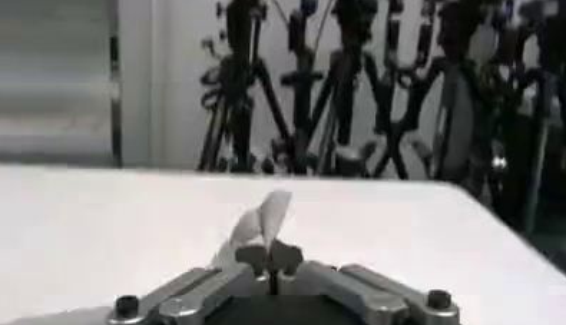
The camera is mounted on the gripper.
(1) What's the distance from my viewpoint to the spot at (404, 80), in m? Answer in a sentence.
Solution: The image puts the spot at (404, 80) at a depth of 1.31 meters.
(2) How much distance separates the camera from the spot at (555, 248), in m? Answer in a sentence.
Solution: The distance between the lens and the spot at (555, 248) is 1.41 meters.
(3) Say the depth of the spot at (214, 241). In m, please. Answer in a sentence.
Solution: The camera is separated from the spot at (214, 241) by 0.42 meters.
(4) the spot at (83, 173) vs the spot at (523, 165), which is further away
Answer in a sentence.
Solution: In this photo, of the spot at (83, 173) and the spot at (523, 165), the more distant one is the spot at (523, 165).
(5) Range to the spot at (456, 50), in m? Answer in a sentence.
Solution: From the viewpoint of this photo, the spot at (456, 50) is 1.17 meters away.
